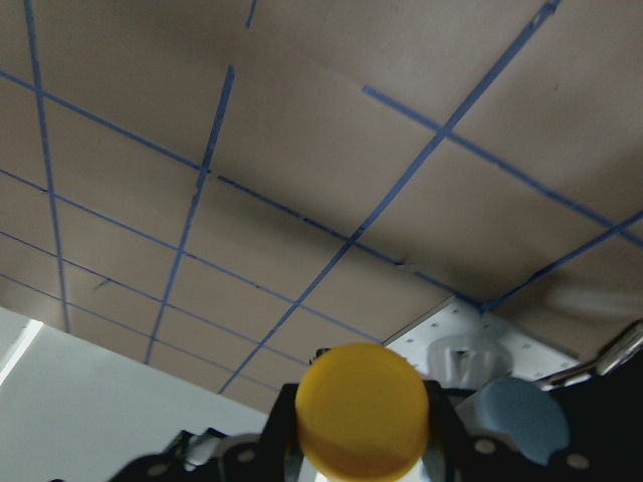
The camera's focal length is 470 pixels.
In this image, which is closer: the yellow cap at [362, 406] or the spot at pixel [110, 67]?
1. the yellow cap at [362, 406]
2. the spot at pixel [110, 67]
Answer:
1
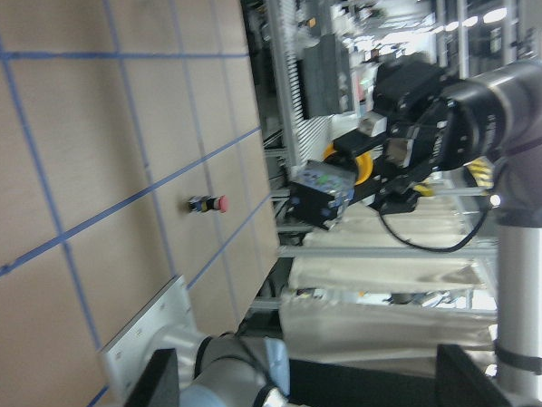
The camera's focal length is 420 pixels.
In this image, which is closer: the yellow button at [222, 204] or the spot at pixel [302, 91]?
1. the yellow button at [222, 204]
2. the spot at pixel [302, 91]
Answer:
1
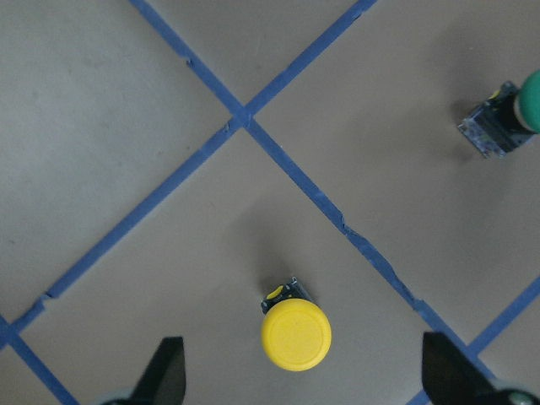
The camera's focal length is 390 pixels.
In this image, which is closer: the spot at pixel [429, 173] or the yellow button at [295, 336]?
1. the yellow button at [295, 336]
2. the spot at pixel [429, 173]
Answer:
1
